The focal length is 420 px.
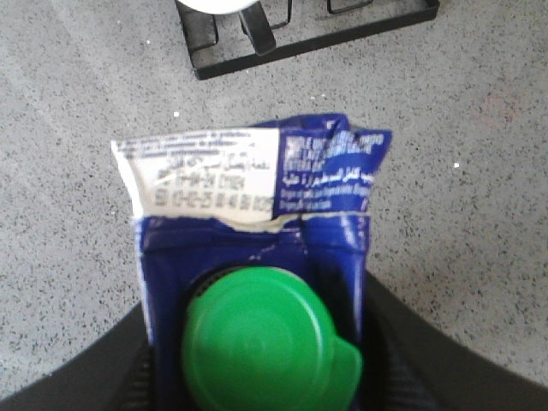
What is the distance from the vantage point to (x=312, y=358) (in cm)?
7.8

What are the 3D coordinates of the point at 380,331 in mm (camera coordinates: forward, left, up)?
(83, -21, -28)

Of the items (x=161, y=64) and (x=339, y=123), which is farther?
(x=161, y=64)

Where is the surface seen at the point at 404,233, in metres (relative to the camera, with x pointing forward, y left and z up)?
(0.293, -0.091, -0.032)

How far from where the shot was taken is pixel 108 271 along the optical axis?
0.298 metres

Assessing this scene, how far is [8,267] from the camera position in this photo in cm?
30.6

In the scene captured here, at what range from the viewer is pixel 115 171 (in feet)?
1.104

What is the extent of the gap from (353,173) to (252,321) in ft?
0.115

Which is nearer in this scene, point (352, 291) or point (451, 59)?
point (352, 291)

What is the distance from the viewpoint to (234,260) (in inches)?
3.50

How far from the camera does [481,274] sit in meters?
0.275

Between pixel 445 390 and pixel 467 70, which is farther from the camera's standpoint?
pixel 467 70

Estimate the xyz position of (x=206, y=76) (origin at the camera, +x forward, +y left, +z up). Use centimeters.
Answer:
(37.1, 5.9, 9.7)

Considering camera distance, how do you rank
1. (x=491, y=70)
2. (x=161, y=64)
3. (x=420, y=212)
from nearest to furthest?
(x=420, y=212) < (x=491, y=70) < (x=161, y=64)

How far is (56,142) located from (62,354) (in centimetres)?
17.2

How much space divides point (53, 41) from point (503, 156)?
0.413 meters

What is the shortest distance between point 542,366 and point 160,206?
26.5 cm

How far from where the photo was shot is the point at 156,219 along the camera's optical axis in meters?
0.082

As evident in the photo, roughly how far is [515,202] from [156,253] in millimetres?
287

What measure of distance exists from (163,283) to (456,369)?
0.055 meters

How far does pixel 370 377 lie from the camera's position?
8.7 centimetres

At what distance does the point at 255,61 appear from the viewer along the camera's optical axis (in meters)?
0.371

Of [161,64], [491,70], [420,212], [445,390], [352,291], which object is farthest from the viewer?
[161,64]
